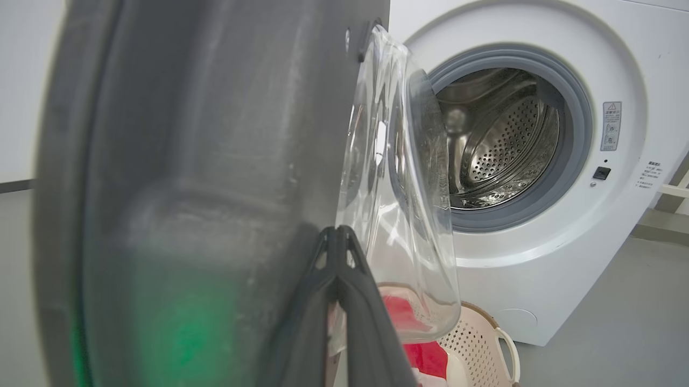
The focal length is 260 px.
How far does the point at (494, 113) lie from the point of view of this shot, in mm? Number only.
687
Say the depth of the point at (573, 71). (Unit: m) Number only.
0.380
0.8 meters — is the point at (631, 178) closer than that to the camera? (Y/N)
Y
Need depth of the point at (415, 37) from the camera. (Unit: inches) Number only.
15.7
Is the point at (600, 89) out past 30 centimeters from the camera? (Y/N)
Y
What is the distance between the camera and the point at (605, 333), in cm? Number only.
64.9
